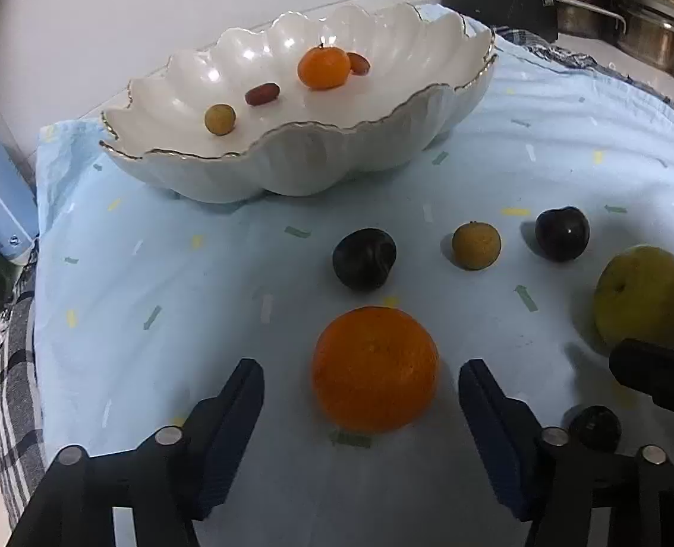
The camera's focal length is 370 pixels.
Give me the depth of the dark plum near (365, 259). Tell me briefly.
Answer: The dark plum near (365, 259) sits about 0.155 meters away.
I need the actual distance from the small brownish fruit near (476, 246) to the small dark fruit near (595, 429), not the on-screen one. Tell me briefly.
Answer: I get 0.094 meters.
Which is further off, the scalloped bowl near (305, 164) or the small dark fruit near (595, 429)? Tell me briefly.
Answer: the scalloped bowl
Depth reading at pixel (296, 528)? Tell me briefly.
Answer: Estimated at 0.105 meters.
